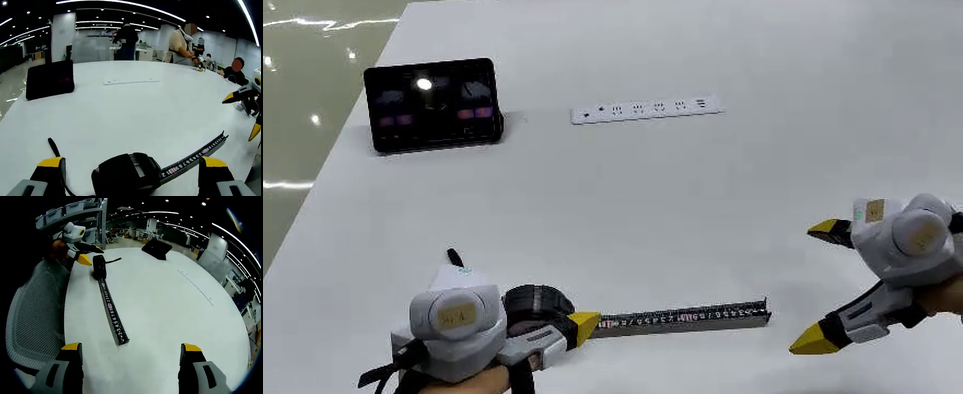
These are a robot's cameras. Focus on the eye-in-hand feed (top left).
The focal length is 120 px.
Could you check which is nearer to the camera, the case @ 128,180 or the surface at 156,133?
case @ 128,180
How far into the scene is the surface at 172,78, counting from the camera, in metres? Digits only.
0.740
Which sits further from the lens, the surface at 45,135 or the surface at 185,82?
surface at 185,82
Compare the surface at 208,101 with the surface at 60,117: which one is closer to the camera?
surface at 60,117
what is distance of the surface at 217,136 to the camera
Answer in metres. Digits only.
0.237
